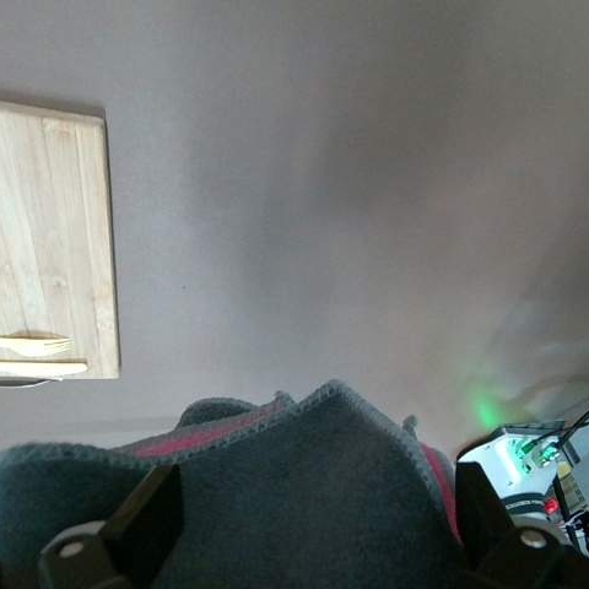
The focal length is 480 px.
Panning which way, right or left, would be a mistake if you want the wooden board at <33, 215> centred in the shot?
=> right
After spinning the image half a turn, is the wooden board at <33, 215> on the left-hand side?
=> no
